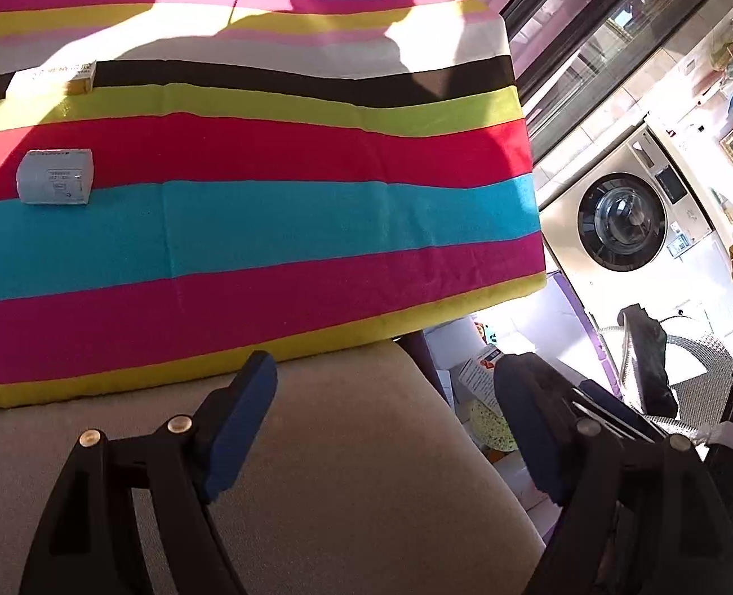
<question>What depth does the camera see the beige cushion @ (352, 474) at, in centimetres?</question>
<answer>15</answer>
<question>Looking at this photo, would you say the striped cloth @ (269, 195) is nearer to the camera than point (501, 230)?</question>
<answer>Yes</answer>
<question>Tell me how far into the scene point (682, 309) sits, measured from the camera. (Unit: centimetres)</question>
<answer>114</answer>
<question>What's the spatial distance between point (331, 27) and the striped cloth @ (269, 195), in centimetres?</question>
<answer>28</answer>
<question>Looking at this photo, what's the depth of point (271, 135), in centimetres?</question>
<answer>23</answer>
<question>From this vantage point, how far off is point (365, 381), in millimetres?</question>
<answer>190</answer>
